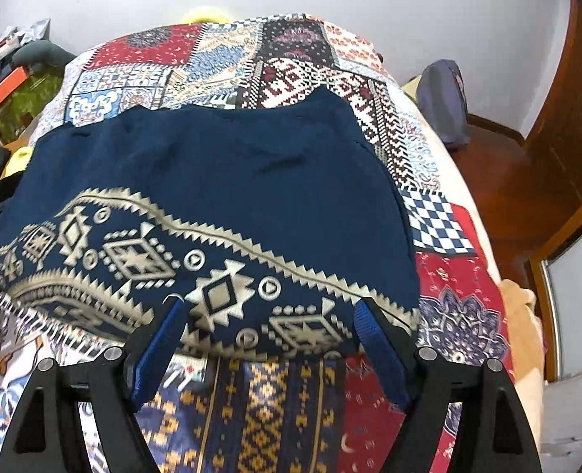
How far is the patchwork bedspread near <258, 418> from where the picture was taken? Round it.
5 in
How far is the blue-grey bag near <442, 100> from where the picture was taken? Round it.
37 in
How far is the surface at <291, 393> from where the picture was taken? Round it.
6 in
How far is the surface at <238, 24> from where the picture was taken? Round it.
18 in
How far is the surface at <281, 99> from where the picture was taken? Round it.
12 in
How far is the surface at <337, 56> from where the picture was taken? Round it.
15 in
